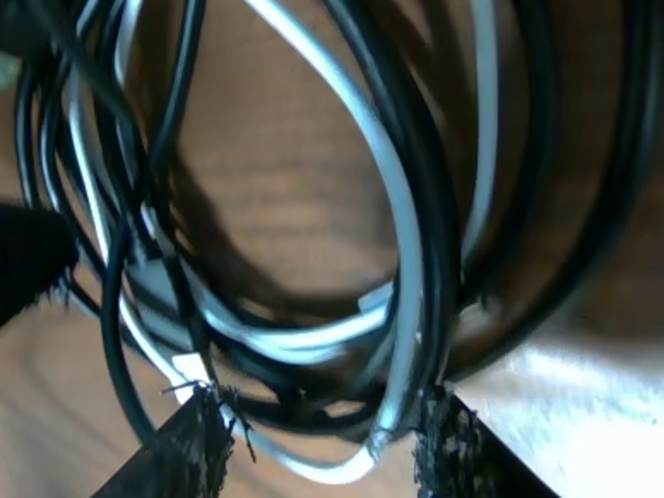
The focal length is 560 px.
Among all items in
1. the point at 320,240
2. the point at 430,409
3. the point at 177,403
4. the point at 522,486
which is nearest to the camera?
the point at 522,486

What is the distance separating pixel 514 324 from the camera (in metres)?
0.109

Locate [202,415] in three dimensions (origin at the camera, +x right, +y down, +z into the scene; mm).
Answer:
(-19, 25, 82)

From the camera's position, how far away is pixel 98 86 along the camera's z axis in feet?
0.409

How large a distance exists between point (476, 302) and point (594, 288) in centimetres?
2.1

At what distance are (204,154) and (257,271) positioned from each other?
0.033 m

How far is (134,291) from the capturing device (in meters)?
0.154

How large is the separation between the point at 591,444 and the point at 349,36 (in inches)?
3.48

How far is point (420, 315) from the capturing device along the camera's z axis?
100 mm

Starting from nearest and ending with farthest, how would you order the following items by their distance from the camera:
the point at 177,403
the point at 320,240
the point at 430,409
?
the point at 430,409
the point at 320,240
the point at 177,403

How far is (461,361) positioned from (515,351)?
0.012m

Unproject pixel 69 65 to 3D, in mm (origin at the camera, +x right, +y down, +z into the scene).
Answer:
(-67, -47, 138)

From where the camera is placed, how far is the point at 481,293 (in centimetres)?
10.7

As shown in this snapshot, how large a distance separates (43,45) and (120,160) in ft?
0.104

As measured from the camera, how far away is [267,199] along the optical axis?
135mm

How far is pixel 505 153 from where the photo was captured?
0.327ft

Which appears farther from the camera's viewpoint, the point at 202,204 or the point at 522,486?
the point at 202,204

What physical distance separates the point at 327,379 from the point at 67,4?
4.38 inches

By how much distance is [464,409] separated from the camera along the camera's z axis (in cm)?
8.7

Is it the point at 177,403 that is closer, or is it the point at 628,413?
the point at 628,413

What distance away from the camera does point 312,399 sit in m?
0.139

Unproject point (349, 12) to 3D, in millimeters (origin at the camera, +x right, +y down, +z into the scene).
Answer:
(3, -40, 93)

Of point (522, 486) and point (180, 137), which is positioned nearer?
point (522, 486)
